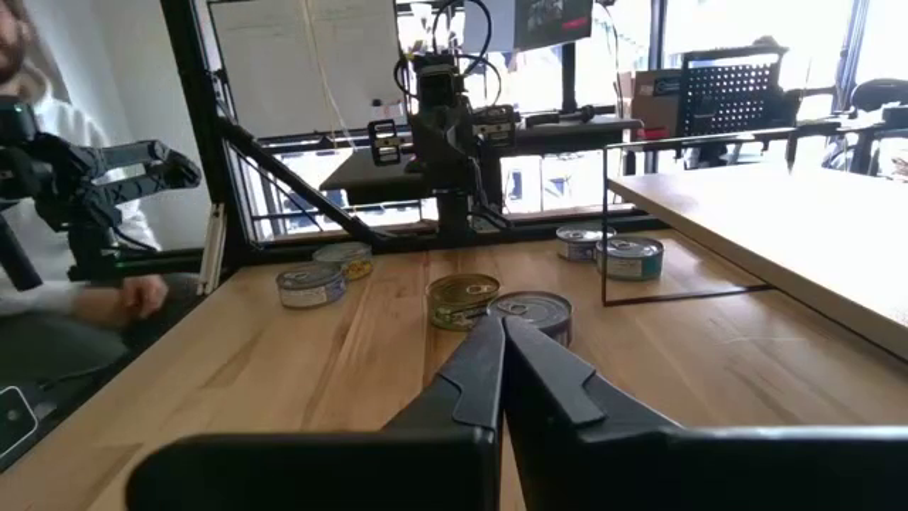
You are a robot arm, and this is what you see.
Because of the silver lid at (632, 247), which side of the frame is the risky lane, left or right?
right

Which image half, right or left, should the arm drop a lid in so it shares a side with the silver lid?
right

